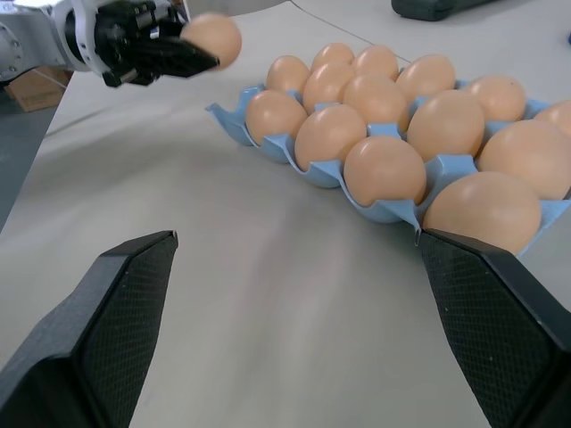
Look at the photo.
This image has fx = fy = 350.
[request] How much jaw opening does the corner egg near x=330, y=133 require (mm)? Leave out the unit.
[reply] 43
[request] Give me the range from the camera to the corner egg near x=330, y=133. I need it in mm. Leave out the unit.
[reply] 203
[request] Please tell me the depth of the moulded light-blue egg carton near x=444, y=168 as seen from the camera. I need it in mm. Leave out the unit.
[reply] 181
[request] How far is the moulded light-blue egg carton near x=444, y=168 to the corner egg near x=330, y=133 (mm)? Leave out the unit.
[reply] 64
